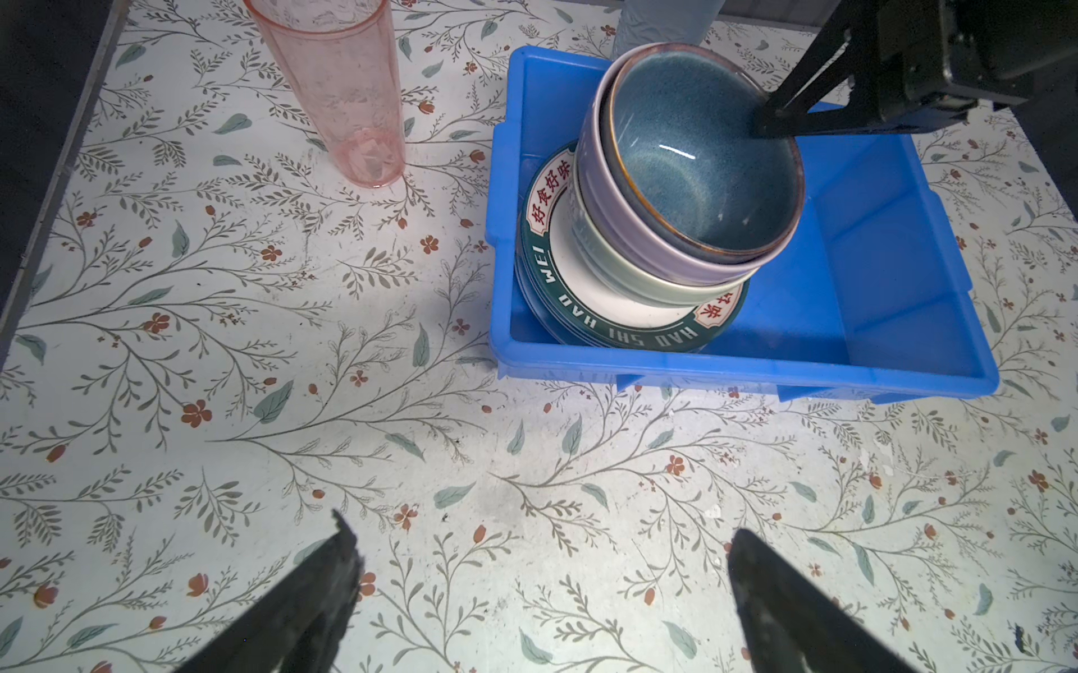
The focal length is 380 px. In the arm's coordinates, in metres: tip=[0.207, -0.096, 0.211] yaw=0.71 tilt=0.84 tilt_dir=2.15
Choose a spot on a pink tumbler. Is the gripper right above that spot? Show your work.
Pink tumbler: pixel (331, 43)
Where the gripper would land: (495, 514)
Offset right in the picture ~ -0.111 m
Offset up in the picture ~ 0.245 m
Picture right, in the arm's axes = (cos(yaw), sin(yaw)) = (cos(0.71), sin(0.71)) = (0.758, 0.652)
Picture up, in the arm's axes = (-sin(yaw), cos(yaw)) = (-0.652, 0.758)
Move = offset right * picture right + offset up * picture up = -0.111 * (0.758, 0.652) + 0.245 * (-0.652, 0.758) = (-0.244, 0.113) m
Target = tip + move = (0.207, -0.096) + (-0.244, 0.113) = (-0.037, 0.017) m
Length of the move = sqrt((-0.244)**2 + 0.113**2) = 0.269 m
Lined up (within 0.02 m)? 0.269 >= 0.02, so no
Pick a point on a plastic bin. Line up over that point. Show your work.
Plastic bin: pixel (859, 323)
Where the gripper would land: (495, 514)
Offset right in the picture ~ 0.339 m
Offset up in the picture ~ 0.153 m
Picture right, in the arm's axes = (cos(yaw), sin(yaw)) = (cos(0.71), sin(0.71)) = (0.758, 0.652)
Picture up, in the arm's axes = (-sin(yaw), cos(yaw)) = (-0.652, 0.758)
Move = offset right * picture right + offset up * picture up = 0.339 * (0.758, 0.652) + 0.153 * (-0.652, 0.758) = (0.157, 0.337) m
Target = tip + move = (0.207, -0.096) + (0.157, 0.337) = (0.364, 0.241) m
Length of the move = sqrt(0.157**2 + 0.337**2) = 0.372 m
Lined up before moving (within 0.02 m)? 0.372 >= 0.02, so no
